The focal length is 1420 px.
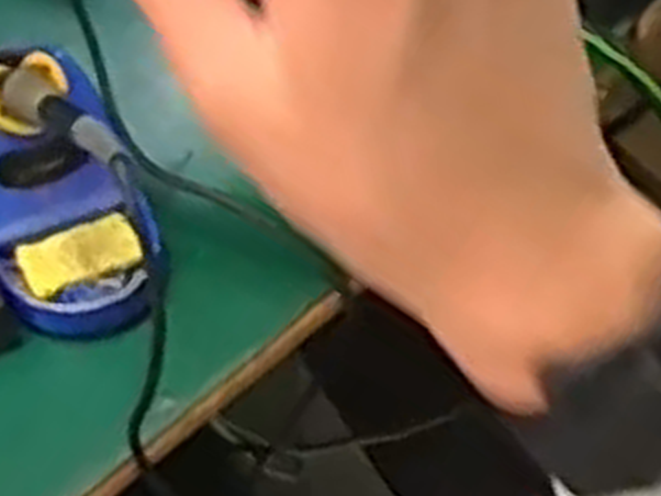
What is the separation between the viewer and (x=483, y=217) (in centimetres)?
29.3

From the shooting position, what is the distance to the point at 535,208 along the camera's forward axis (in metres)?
0.296

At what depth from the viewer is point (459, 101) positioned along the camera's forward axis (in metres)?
0.287

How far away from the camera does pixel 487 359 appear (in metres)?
0.300

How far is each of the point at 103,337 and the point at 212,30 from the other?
1.192 feet

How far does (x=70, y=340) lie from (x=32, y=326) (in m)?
0.020

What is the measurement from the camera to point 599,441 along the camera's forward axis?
30.1cm

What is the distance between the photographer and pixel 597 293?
0.985ft

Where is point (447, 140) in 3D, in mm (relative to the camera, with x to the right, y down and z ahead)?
(24, -22, 289)

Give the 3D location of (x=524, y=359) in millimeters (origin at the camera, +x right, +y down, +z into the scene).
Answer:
(41, 23, 299)

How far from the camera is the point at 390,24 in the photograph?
10.97 inches

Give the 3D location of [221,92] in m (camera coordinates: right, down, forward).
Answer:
(-0.023, -0.033, 0.305)

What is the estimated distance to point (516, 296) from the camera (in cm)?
29.7

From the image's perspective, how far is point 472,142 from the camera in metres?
0.290
